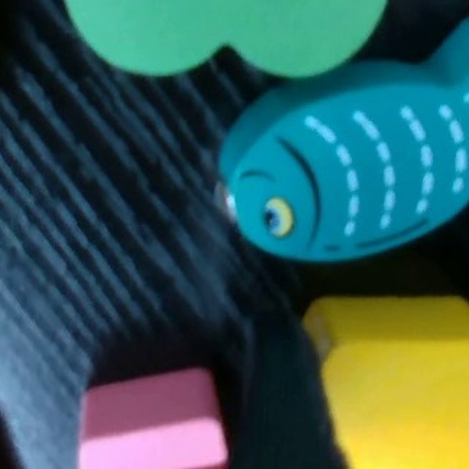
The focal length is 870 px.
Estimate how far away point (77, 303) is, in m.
0.119
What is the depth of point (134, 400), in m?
0.119
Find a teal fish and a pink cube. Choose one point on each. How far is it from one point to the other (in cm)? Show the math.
Teal fish: pixel (352, 159), depth ≈ 9.9 cm
Pink cube: pixel (156, 422), depth ≈ 11.5 cm
Gap in the image plane ≈ 4.1 cm
Depth gap = 11.5 − 9.9 = 1.6 cm
Distance = √(gap in the image plane² + depth gap²) = √(4.1² + 1.6²) = 4.4 cm
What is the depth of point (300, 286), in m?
0.117
